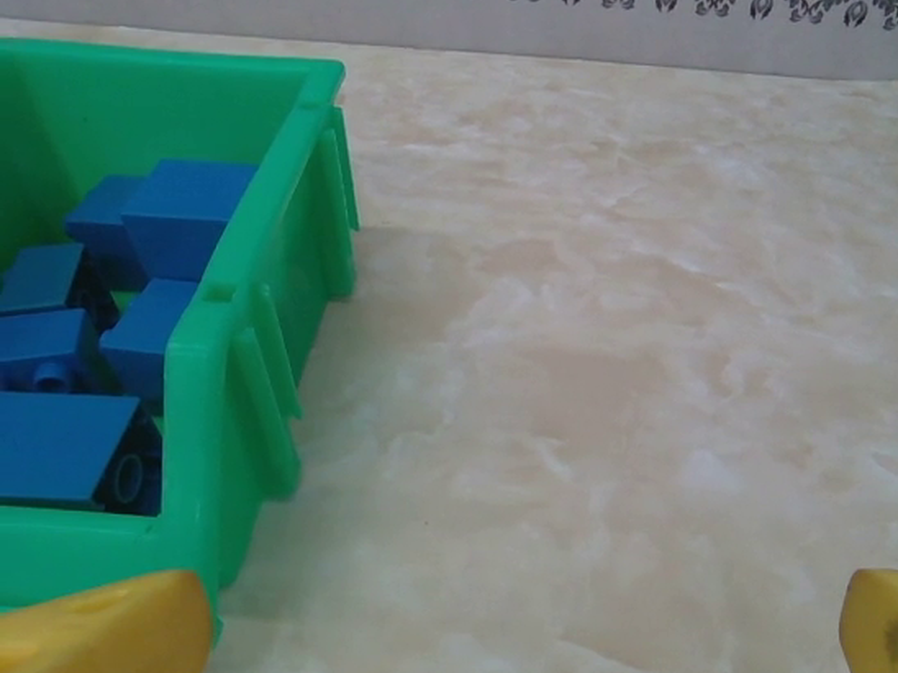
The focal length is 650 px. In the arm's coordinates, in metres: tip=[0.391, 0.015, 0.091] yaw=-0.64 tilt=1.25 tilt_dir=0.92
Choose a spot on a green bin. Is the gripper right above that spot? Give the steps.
Green bin: pixel (89, 112)
Going straight down, the gripper lands: below the picture
Gap right in the picture ~ -0.153 m
Gap up in the picture ~ 0.180 m
Picture right, in the arm's axes = (cos(yaw), sin(yaw)) = (cos(-0.64), sin(-0.64)) = (0.802, -0.597)
Picture up, in the arm's axes = (-sin(yaw), cos(yaw)) = (0.597, 0.802)
Move = gap right * picture right + gap up * picture up = -0.153 * (0.802, -0.597) + 0.180 * (0.597, 0.802) = (-0.015, 0.236) m
New position = tip + move = (0.391, 0.015) + (-0.015, 0.236) = (0.376, 0.251) m
Distance to move = sqrt((-0.015)**2 + 0.236**2) = 0.236 m
Lined up (within 0.02 m)? 0.236 >= 0.02, so no
